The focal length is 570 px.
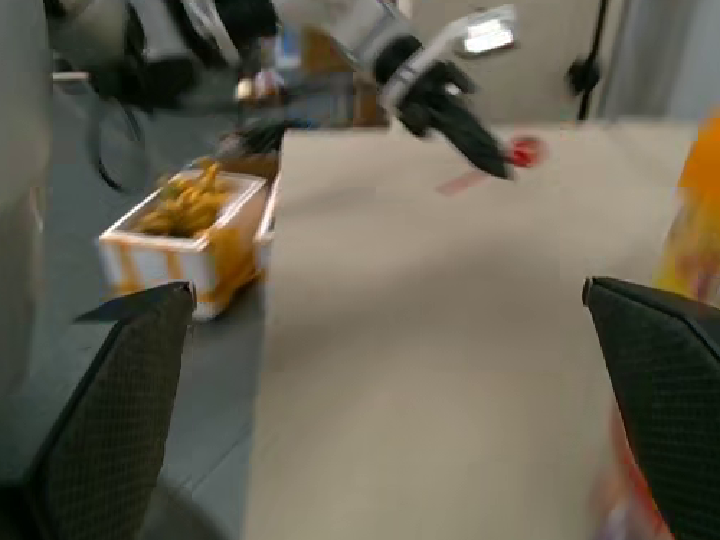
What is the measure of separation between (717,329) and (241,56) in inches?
16.20

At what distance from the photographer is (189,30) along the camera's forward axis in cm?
39.7

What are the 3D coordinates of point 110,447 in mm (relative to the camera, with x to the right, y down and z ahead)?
(-30, 21, 69)

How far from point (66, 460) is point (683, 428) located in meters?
0.07

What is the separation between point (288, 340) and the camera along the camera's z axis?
399 mm

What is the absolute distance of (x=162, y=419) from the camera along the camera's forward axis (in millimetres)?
85

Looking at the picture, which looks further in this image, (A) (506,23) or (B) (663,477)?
(A) (506,23)

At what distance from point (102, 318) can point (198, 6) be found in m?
0.37

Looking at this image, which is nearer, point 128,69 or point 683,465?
point 683,465

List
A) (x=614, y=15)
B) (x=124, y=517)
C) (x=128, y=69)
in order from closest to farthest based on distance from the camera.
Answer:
(x=124, y=517) < (x=128, y=69) < (x=614, y=15)

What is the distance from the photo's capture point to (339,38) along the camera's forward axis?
0.44 metres

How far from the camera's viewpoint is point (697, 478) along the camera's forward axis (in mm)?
70

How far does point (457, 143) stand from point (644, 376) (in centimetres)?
37.3

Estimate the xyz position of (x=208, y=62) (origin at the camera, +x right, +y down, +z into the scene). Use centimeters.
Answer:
(-11.0, -15.1, 41.0)

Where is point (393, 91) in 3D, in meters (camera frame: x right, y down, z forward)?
(0.026, -0.137, 0.434)

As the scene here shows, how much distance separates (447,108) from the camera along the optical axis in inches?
16.92

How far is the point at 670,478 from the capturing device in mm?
77

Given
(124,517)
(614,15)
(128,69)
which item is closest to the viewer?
(124,517)

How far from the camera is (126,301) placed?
8.8 cm

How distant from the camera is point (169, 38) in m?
0.39

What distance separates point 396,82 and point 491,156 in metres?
0.09

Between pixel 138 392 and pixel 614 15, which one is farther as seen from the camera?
pixel 614 15

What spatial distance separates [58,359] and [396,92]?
396mm
